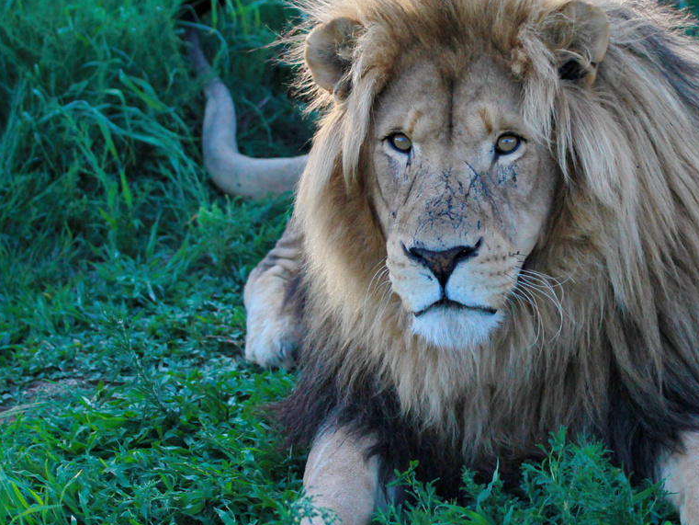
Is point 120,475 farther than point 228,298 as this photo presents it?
No

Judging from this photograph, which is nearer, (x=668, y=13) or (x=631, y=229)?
(x=631, y=229)

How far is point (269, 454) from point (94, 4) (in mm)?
2916

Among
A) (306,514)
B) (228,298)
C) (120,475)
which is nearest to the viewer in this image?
(306,514)

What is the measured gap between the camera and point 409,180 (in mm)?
2957

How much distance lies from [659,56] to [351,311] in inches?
41.4

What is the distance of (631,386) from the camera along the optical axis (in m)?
3.13

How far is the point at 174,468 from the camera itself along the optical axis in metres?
3.54

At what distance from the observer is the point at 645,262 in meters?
3.07

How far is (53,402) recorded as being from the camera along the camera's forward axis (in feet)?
13.7

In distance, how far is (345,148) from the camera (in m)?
3.08

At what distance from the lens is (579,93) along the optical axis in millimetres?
2995

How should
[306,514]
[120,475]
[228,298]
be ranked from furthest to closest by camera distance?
[228,298], [120,475], [306,514]

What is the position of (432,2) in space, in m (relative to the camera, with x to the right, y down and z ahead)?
(0.20, -0.63, 3.04)

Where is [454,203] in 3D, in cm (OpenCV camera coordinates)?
(24, -13, 284)

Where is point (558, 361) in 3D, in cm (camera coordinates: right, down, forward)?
(51, 24, 310)

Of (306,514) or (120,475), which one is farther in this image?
(120,475)

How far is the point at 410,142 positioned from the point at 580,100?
419mm

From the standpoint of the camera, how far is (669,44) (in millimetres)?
3407

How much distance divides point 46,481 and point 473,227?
139 centimetres

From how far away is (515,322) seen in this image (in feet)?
9.98

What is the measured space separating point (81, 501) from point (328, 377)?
70 centimetres

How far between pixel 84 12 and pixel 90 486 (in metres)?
2.87
